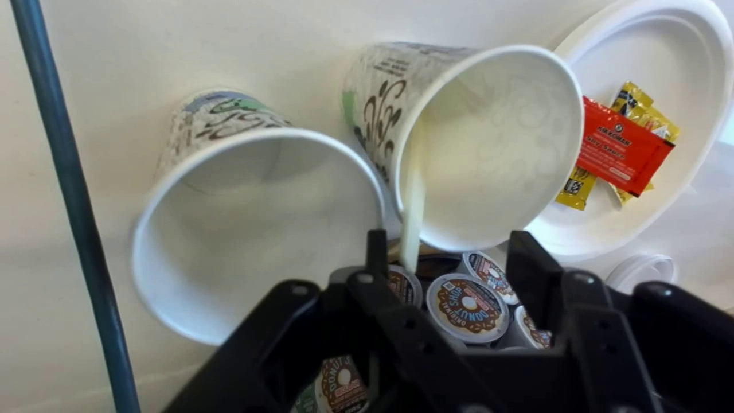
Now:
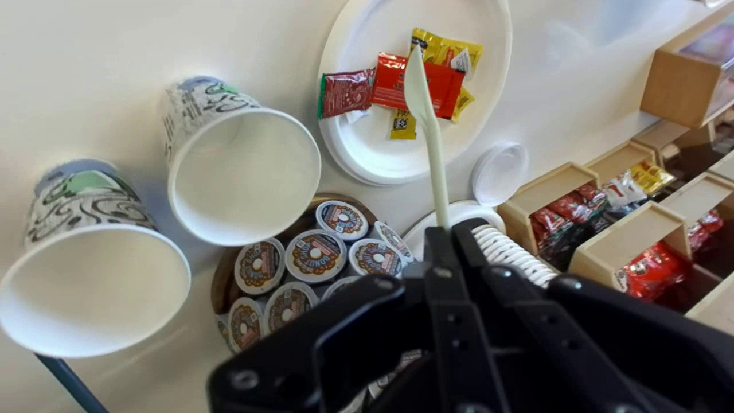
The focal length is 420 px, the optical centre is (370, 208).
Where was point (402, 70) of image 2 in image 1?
[604, 122]
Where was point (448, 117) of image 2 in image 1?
[635, 194]
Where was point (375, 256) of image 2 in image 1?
hidden
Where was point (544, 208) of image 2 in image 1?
hidden
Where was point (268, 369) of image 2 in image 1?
on the gripper
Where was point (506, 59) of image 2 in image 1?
[703, 153]
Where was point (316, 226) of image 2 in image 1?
[465, 272]
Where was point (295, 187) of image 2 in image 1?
[512, 196]
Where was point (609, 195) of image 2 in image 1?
out of view
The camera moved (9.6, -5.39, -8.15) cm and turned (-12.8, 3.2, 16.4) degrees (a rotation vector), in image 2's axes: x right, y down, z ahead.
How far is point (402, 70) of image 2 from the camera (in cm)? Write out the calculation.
Match in image 1: (604, 122)
Lens distortion: small
With the camera's turn undone = (604, 122) rotated by (12.8, -3.2, -16.4) degrees = (545, -43)
Parallax in x = 545 - 402 = 143 px
Pixels from centre = 545 - 370 = 175 px
Depth = (focal length × move right - pixels from centre × move ahead) / parallax = (420 × 9.6 - 175 × (-8.15)) / 143 = (4032 - (-1426.25)) / 143 = 5458.25 / 143 = 38.2 cm
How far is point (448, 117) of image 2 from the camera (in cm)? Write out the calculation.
Match in image 1: (635, 194)
Lens distortion: small
With the camera's turn undone = (635, 194) rotated by (12.8, -3.2, -16.4) degrees = (588, 27)
Parallax in x = 588 - 448 = 140 px
Pixels from centre = 588 - 370 = 218 px
Depth = (focal length × move right - pixels from centre × move ahead) / parallax = (420 × 9.6 - 218 × (-8.15)) / 140 = (4032 - (-1776.7)) / 140 = 5808.7 / 140 = 41.5 cm
